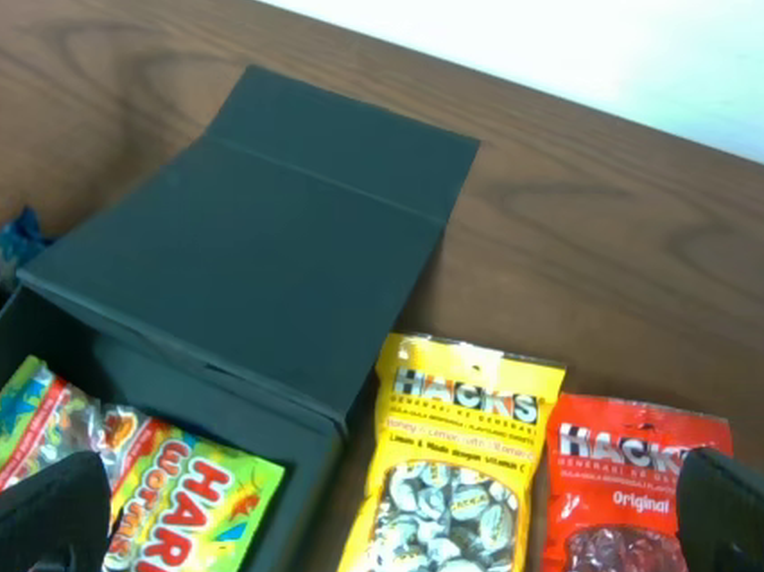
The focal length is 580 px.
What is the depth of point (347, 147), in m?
0.445
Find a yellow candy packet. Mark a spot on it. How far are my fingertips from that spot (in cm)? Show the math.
Where the fingertips would meet: at (382, 497), depth ≈ 9.5 cm
Yellow candy packet: at (467, 395), depth ≈ 35.3 cm
Forward = object depth - fingertip depth = 35.3 - 9.5 = 25.8 cm
Right of the fingertips ≈ 5.1 cm
Down from the fingertips ≈ 3.3 cm
Distance = √(forward² + right² + down²) = √(25.8² + 5.1² + 3.3²) = 26.5 cm
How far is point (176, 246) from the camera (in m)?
0.358
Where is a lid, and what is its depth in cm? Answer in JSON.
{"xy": [255, 259], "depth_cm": 36.1}
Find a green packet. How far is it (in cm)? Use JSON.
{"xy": [192, 486], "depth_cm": 33.8}
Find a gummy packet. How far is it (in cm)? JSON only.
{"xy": [623, 442], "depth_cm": 34.1}
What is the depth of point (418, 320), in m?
0.394
